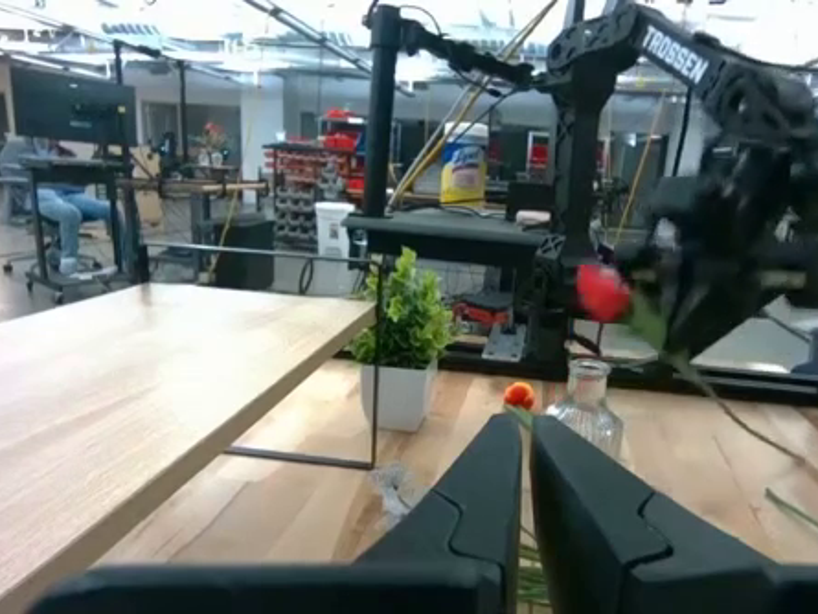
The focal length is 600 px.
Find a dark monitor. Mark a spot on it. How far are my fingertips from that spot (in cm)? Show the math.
Where the fingertips would meet: at (527, 441), depth ≈ 11.0 cm
Dark monitor: at (76, 109), depth ≈ 335.5 cm
Ahead = object depth − fingertip depth = 335.5 − 11.0 = 324.5 cm
Right of the fingertips ≈ -226.7 cm
Down from the fingertips ≈ -132.0 cm
Distance = √(ahead² + right² + down²) = √(324.5² + (-226.7)² + (-132.0)²) = 417.3 cm
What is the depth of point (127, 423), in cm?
26.0
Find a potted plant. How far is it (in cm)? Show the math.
Location: (416, 331)
Edge pixels: (378, 413), (422, 270)
Size in pixels = √((422 − 378)² + (413 − 270)²) = 150 px
True size ≈ 15.3 cm
Depth = focal length × true size ÷ size in pixels = 600 × 15.3 ÷ 150 = 61.2 cm
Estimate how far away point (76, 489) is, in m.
0.208
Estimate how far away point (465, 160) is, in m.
1.773
